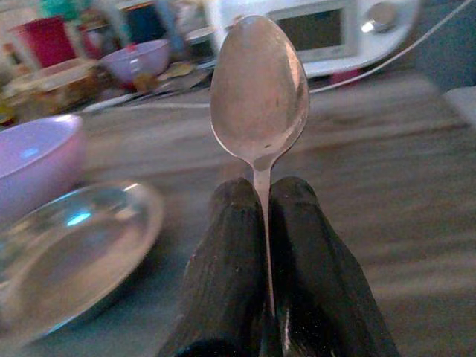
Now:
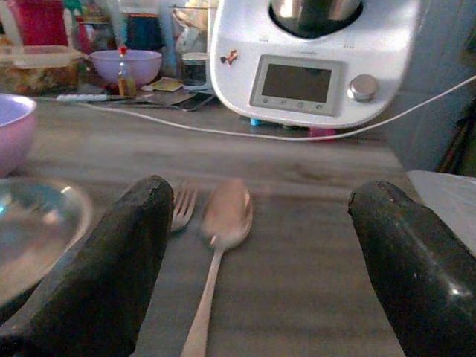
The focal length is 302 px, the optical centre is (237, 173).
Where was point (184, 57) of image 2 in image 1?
[188, 37]
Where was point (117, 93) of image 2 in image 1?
[137, 90]
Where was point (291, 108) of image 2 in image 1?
[308, 60]
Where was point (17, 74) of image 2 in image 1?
[45, 97]
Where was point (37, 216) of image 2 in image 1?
[110, 216]
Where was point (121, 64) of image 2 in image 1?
[133, 61]
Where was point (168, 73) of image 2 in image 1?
[177, 57]
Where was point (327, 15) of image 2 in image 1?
out of view
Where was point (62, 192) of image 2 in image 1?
[125, 190]
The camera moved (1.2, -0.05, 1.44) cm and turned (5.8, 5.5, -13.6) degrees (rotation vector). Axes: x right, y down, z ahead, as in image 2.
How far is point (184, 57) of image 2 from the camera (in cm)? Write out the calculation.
Match in image 1: (188, 37)
Lens distortion: small
Without the rotation = (188, 37) rotated by (-5.8, -5.5, 13.6) degrees = (190, 60)
Shift in x = 190 - 184 = 6 px, too small to triangulate
Depth by eye ≈ 60.5 cm
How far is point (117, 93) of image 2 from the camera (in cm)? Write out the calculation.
Match in image 1: (137, 90)
Lens distortion: small
Without the rotation = (137, 90) rotated by (-5.8, -5.5, 13.6) degrees = (126, 95)
Shift in x = 126 - 117 = 9 px, too small to triangulate
Depth by eye ≈ 55.9 cm
